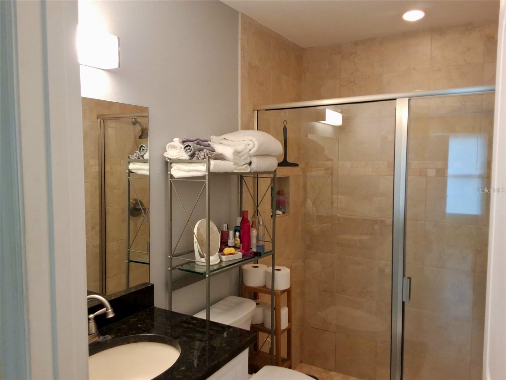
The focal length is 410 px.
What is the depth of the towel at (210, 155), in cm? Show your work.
Opposite edges: (192, 158), (223, 158)
True size ≈ 14.4 cm
Size in the image = 223 − 192 = 31 px
Distance from the camera = focal length × true size ÷ size in the image = 410 × 14.4 ÷ 31 = 190.5 cm
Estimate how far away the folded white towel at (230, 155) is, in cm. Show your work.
Opposite edges: (211, 146), (247, 149)
True size ≈ 17.8 cm
Size in the image = √((247 − 211)² + (149 − 146)²) = 36 px
Distance from the camera = focal length × true size ÷ size in the image = 410 × 17.8 ÷ 36 = 202.7 cm
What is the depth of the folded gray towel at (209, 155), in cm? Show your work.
Opposite edges: (192, 158), (223, 158)
True size ≈ 14.5 cm
Size in the image = 223 − 192 = 31 px
Distance from the camera = focal length × true size ÷ size in the image = 410 × 14.5 ÷ 31 = 191.8 cm
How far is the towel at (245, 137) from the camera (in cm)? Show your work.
Opposite edges: (210, 141), (280, 142)
True size ≈ 37.4 cm
Size in the image = √((280 − 210)² + (142 − 141)²) = 70 px
Distance from the camera = focal length × true size ÷ size in the image = 410 × 37.4 ÷ 70 = 219.1 cm
